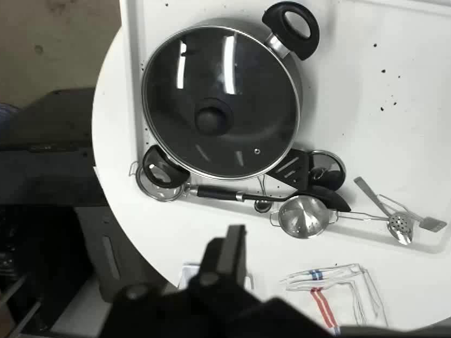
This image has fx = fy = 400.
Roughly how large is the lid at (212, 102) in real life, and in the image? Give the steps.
Physical size ≈ 25.2 cm
Endpoints: (143, 102), (297, 102)
Size in the image = 297 − 143 = 154 px
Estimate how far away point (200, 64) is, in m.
0.61
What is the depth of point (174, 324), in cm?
10.9
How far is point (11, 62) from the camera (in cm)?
158.0
